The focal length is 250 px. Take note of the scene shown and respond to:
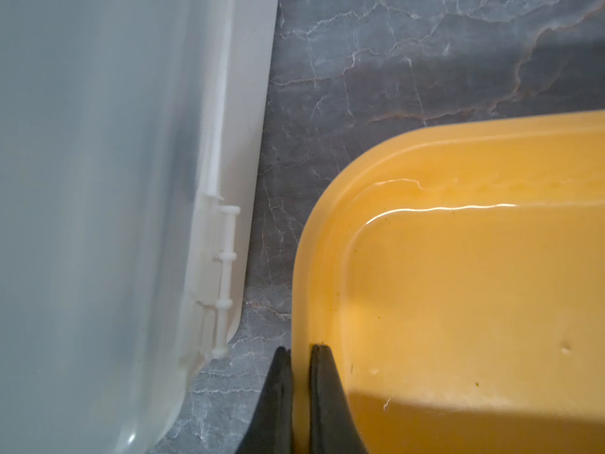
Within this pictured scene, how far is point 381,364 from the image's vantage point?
0.435 ft

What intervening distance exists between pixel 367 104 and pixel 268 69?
0.07 meters

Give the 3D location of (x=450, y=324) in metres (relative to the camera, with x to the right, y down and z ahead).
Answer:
(0.075, 0.046, 0.131)

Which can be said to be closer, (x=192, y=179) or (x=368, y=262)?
(x=192, y=179)

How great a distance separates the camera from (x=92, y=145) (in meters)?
0.06

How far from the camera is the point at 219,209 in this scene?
9.1 cm

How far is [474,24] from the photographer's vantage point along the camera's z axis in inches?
5.68

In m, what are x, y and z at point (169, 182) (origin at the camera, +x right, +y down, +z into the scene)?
(-0.045, -0.014, 0.084)

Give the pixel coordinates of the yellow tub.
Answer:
(325, 235)

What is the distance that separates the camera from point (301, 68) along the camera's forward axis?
0.16m

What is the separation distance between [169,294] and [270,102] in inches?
4.96

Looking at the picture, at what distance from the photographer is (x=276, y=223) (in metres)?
0.16

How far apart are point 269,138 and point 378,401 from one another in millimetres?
151

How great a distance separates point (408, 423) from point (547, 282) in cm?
9.4

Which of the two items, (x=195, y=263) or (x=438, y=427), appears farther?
(x=438, y=427)

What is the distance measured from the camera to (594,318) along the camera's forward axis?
0.403 ft

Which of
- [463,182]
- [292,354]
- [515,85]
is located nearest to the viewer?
[292,354]

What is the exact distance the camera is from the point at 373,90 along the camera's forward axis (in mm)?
152
